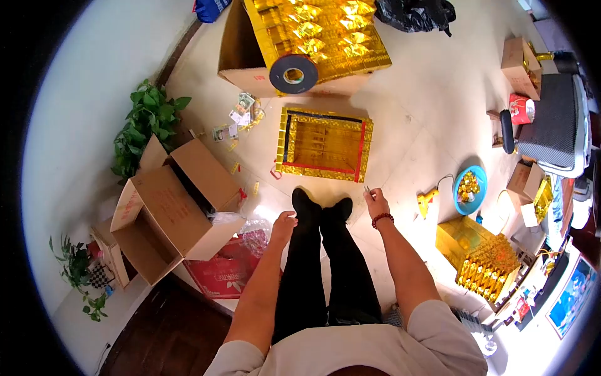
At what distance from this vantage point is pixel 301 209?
1.090 meters

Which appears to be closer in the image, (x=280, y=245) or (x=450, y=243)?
(x=280, y=245)

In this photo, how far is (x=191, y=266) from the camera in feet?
4.335

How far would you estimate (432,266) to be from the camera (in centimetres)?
138.7

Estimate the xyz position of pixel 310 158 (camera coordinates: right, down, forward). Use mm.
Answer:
(-26, -179, 1008)

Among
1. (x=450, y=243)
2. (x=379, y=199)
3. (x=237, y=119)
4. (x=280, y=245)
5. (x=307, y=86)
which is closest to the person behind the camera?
(x=307, y=86)

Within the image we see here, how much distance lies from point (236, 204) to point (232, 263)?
54.6 cm

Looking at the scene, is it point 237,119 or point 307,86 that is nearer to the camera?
point 307,86

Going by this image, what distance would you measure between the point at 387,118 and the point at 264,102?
68.6 centimetres

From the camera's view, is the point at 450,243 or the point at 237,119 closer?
the point at 237,119

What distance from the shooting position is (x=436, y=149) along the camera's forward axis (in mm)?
1039

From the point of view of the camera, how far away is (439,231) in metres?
1.151

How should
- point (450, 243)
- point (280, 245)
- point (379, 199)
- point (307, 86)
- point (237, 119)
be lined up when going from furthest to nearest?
point (450, 243)
point (237, 119)
point (379, 199)
point (280, 245)
point (307, 86)

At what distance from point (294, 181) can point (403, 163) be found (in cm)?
65.8

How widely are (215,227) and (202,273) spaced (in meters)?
0.875

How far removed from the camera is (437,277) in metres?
1.420

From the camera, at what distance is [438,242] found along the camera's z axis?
117.6 centimetres

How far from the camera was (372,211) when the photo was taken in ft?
1.833

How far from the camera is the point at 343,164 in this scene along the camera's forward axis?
1.004 meters

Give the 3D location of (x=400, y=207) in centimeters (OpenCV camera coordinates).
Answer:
(53.5, 9.3, 113.3)

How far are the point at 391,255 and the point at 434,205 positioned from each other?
933 millimetres

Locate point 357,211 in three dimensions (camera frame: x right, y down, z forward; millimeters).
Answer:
(255, 112, 1145)

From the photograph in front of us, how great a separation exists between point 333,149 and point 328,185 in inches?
7.96
